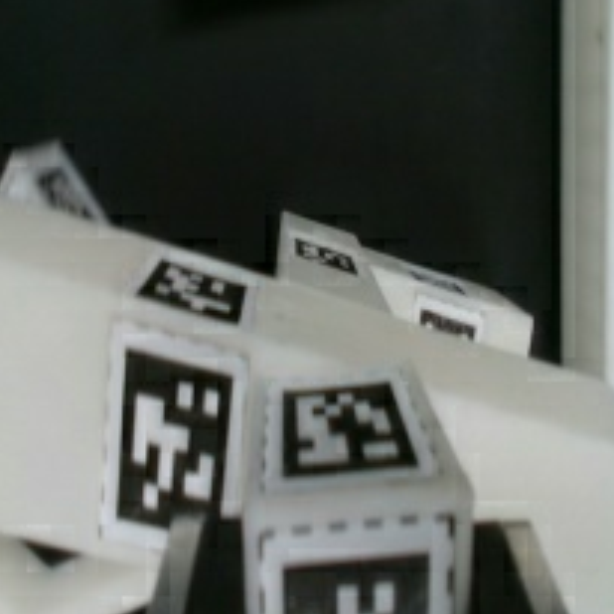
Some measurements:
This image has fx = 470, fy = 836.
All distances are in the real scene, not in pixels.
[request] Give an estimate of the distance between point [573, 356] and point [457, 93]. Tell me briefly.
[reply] Roughly 0.077 metres in a straight line.
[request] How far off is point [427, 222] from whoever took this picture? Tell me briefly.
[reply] Somewhere near 0.187 metres.
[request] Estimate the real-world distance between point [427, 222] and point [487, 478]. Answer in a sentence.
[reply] They're about 0.087 metres apart.
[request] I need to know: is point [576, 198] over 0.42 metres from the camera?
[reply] no
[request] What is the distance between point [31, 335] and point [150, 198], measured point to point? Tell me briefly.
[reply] ~0.083 metres
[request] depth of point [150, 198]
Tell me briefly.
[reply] 0.183 metres.
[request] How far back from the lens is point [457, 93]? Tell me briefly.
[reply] 0.181 metres from the camera.
